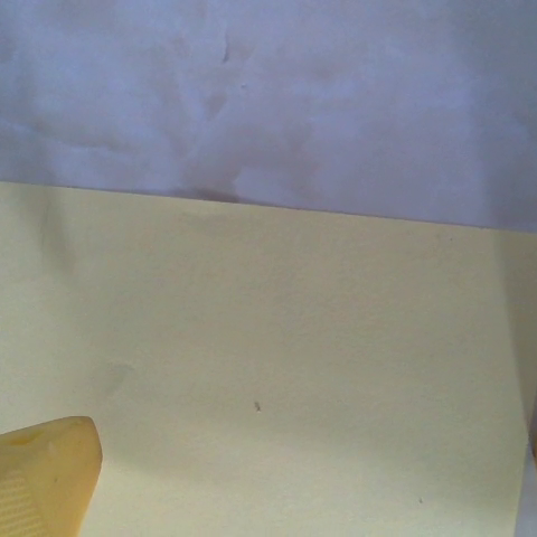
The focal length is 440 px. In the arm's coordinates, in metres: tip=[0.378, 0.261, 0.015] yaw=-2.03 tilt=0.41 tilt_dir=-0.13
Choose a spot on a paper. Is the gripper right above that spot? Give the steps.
Paper: at (292, 337)
Spot straight below the gripper: (319, 429)
Offset right in the picture ≈ -0.006 m
Offset up in the picture ≈ 0.021 m
Picture right, in the arm's axes = (cos(yaw), sin(yaw)) = (cos(-2.03), sin(-2.03)) = (-0.443, -0.896)
Picture up, in the arm's axes = (-sin(yaw), cos(yaw)) = (0.896, -0.443)
Move = offset right * picture right + offset up * picture up = -0.006 * (-0.443, -0.896) + 0.021 * (0.896, -0.443) = (0.021, -0.004) m
Target = tip + move = (0.378, 0.261) + (0.021, -0.004) = (0.399, 0.257) m
Length of the move = sqrt(0.021^2 + (-0.004)^2) = 0.021 m
Lined up (within 0.02 m)? 0.021 >= 0.02, so no
